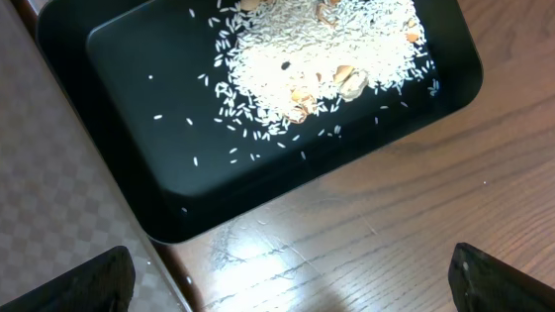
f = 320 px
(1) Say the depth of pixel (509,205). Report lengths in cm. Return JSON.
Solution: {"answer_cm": 28.3}
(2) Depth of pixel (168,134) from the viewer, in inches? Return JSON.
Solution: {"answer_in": 10.4}
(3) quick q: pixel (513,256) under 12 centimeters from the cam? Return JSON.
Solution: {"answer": false}
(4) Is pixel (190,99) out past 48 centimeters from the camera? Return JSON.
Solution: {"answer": false}
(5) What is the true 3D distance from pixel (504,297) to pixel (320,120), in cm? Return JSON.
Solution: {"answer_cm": 20.5}
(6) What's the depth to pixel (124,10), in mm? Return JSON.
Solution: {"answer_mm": 250}
